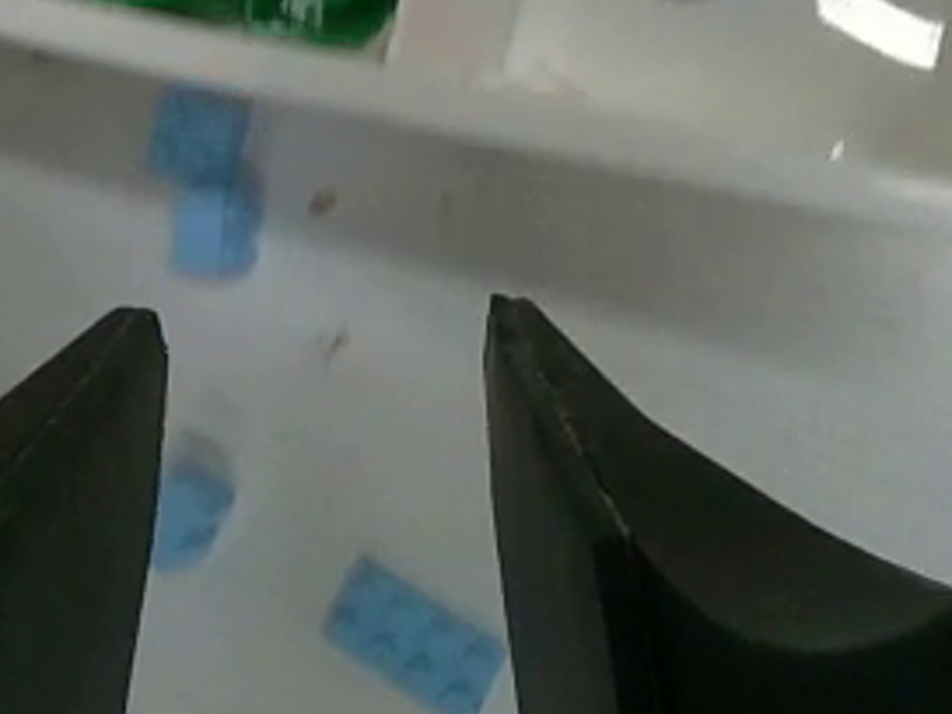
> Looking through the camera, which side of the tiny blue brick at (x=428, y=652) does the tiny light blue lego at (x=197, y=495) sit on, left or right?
Left.
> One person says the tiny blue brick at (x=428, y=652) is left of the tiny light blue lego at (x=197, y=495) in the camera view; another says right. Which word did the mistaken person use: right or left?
Left.
